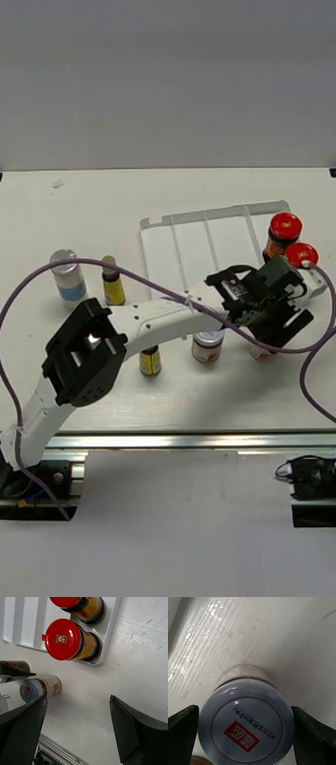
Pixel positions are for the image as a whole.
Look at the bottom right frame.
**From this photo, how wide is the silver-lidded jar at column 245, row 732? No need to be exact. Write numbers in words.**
six centimetres

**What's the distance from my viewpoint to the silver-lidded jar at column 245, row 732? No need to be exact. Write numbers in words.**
twelve centimetres

